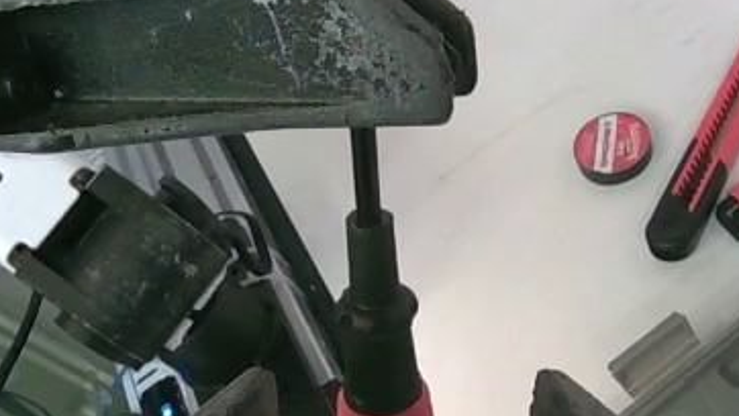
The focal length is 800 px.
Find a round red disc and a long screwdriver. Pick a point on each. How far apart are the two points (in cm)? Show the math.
Round red disc: at (613, 145), depth ≈ 44.4 cm
Long screwdriver: at (386, 410), depth ≈ 16.0 cm
Difference in the image plane ≈ 15.8 cm
Depth difference = 44.4 − 16.0 = 28.4 cm
Total distance = √(difference in the image plane² + depth difference²) = √(15.8² + 28.4²) = 32.5 cm
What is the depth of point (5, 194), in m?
0.368
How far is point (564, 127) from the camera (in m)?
0.478
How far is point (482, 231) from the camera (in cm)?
46.5
